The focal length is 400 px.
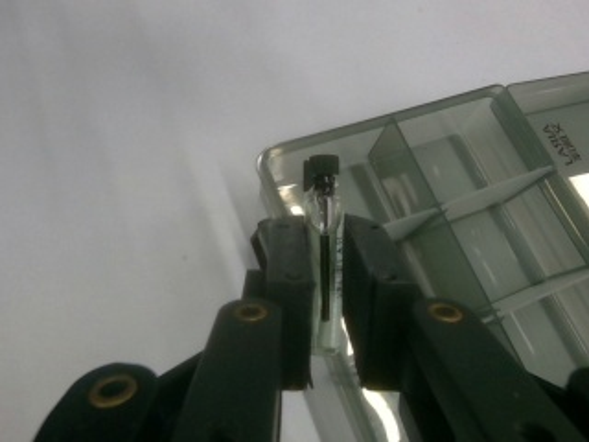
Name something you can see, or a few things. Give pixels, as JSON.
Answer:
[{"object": "small glass vial", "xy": [324, 225]}]

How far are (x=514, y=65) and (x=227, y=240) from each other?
0.218 m

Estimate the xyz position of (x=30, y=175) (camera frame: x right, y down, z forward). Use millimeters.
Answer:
(-129, -22, 192)

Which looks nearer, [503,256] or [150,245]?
[150,245]

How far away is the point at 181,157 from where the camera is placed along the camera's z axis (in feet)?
0.677

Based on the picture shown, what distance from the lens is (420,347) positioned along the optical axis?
63 mm

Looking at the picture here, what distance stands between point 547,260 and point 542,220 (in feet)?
0.072

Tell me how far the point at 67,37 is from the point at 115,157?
81mm

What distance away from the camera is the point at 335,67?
0.788ft

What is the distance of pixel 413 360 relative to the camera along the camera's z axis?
6.8 centimetres

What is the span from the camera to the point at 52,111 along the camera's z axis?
20.5cm

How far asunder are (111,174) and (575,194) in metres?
0.219

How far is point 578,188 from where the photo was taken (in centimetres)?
23.5

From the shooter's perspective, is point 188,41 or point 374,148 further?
point 188,41

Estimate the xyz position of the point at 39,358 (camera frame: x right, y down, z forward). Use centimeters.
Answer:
(-10.8, 5.8, 16.6)

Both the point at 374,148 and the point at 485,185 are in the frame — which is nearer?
the point at 374,148

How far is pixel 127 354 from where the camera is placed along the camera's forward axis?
171 millimetres

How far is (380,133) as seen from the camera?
191 millimetres
